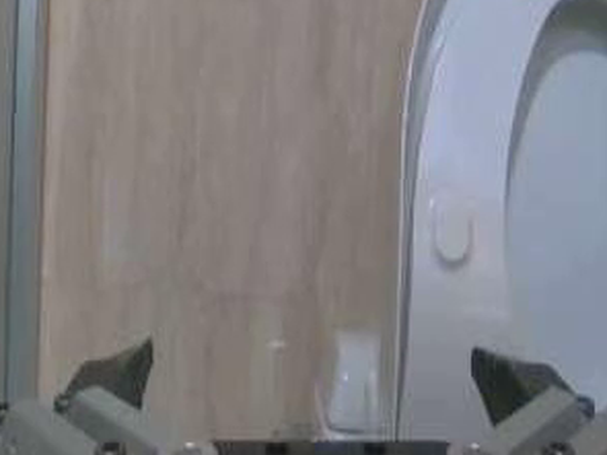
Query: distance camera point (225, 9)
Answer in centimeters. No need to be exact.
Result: 87 cm
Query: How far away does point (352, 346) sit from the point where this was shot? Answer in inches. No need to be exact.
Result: 35 in
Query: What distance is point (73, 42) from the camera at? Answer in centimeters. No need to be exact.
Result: 85 cm
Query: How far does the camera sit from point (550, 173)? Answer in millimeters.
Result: 642 mm
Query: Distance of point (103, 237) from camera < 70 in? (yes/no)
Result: Yes
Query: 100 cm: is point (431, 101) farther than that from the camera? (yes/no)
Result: No
